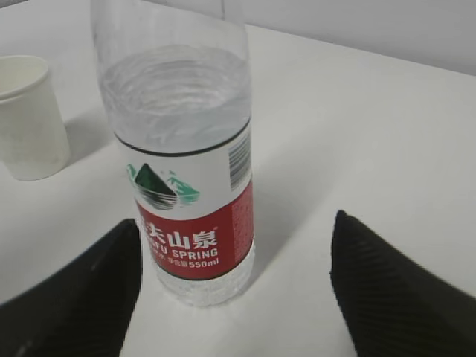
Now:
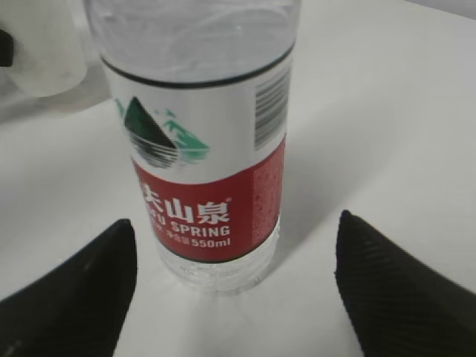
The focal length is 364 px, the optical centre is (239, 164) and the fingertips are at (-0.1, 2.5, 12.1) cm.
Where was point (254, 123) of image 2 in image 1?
[229, 173]
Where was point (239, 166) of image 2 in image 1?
[222, 202]
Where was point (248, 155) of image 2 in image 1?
[227, 195]
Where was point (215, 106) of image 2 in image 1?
[202, 165]
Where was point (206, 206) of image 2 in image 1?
[199, 235]
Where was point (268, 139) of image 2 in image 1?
[239, 182]
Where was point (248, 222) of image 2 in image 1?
[231, 244]
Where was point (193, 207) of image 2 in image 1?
[190, 236]
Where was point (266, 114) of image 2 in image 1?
[237, 165]
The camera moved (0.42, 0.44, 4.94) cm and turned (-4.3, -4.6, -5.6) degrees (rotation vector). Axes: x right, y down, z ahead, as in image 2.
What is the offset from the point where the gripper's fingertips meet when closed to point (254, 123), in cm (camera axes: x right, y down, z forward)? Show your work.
Same point in image 1: (229, 173)
Lens distortion: small
Corrected for the turn = (229, 173) rotated by (4.3, 4.6, 5.6) degrees = (259, 146)
Shift in y = 146 - 123 = 23 px
Pixels from centre = 146 - 164 = -18 px
Depth = (focal length * move down - pixels from centre * move ahead) / shift = (364 * 0.44 - (-18) * 4.94) / 23 = (160.16 - (-88.92)) / 23 = 249.08 / 23 = 10.8 cm
Right of the camera = (x - centre x) * depth / focal length = (254 - 239) * 10.8 / 364 = 0.4 cm
Down from the camera = (y - centre y) * depth / focal length = (123 - 164) * 10.8 / 364 = -1.2 cm
From the fingertips = (right, down, depth) - fingertips = (0.4, -1.2, 10.8) - (-0.1, 2.5, 12.1) = (0.5, -3.7, -1.3) cm
Is that point where the fingertips would close? no
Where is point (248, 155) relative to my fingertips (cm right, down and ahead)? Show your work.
Same point in image 1: (227, 195)
Lens distortion: small, but the shift is too small to rely on once the turn is undone
Depth ~ 12.1 cm
Right of the camera = (x - centre x) * depth / focal length = (248 - 239) * 12.1 / 364 = 0.3 cm
Down from the camera = (y - centre y) * depth / focal length = (155 - 164) * 12.1 / 364 = -0.3 cm
From the fingertips = (right, down, depth) - fingertips = (0.3, -0.3, 12.1) - (-0.1, 2.5, 12.1) = (0.4, -2.8, 0.0) cm
Is that point where the fingertips would close? no
